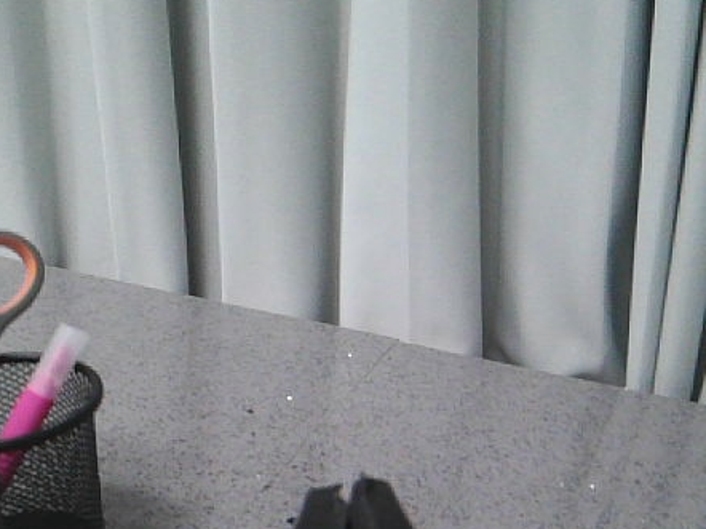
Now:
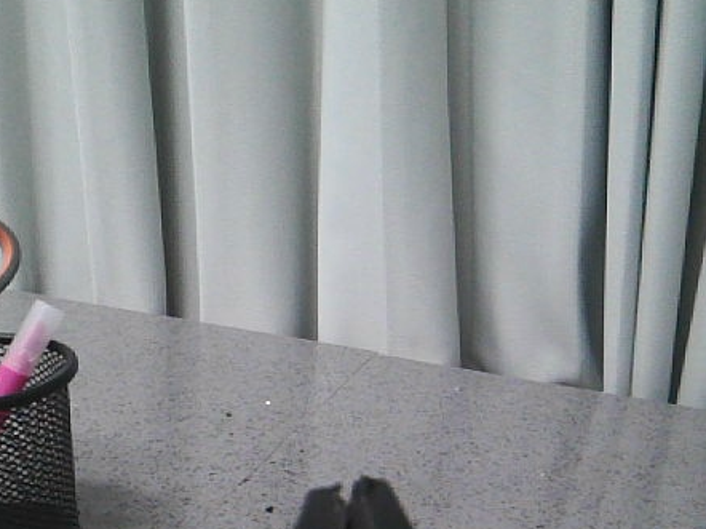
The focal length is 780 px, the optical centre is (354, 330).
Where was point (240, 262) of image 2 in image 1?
[262, 246]
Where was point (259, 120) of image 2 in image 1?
[282, 103]
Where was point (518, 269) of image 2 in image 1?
[543, 260]
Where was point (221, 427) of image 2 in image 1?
[243, 426]
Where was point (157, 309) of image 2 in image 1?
[179, 289]
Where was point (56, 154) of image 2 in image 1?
[77, 130]
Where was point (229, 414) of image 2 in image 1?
[251, 411]
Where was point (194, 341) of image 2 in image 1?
[215, 325]
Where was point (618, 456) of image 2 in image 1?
[639, 463]
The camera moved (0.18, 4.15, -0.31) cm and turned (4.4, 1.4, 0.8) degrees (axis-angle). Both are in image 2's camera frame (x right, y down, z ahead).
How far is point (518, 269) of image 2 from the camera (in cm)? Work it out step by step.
In image 1: (543, 260)
Lens distortion: small
Without the rotation = (543, 260) rotated by (-4.4, -1.4, -0.8) degrees = (522, 318)
Shift in y = 318 - 269 = 49 px
Pixels from centre = 318 - 330 = -12 px
Depth = (focal length × move down - pixels from centre × move ahead) / shift = (780 × 4.15 - (-12) × (-0.31)) / 49 = (3237 - 3.72) / 49 = 3233.28 / 49 = 66.0 cm
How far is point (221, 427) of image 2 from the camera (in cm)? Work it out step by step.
In image 1: (243, 426)
Lens distortion: small
Without the rotation = (243, 426) rotated by (-4.4, -1.4, -0.8) degrees = (224, 490)
Shift in y = 490 - 427 = 63 px
Pixels from centre = 490 - 330 = 160 px
Depth = (focal length × move down - pixels from centre × move ahead) / shift = (780 × 4.15 - 160 × (-0.31)) / 63 = (3237 - (-49.6)) / 63 = 3286.6 / 63 = 52.2 cm
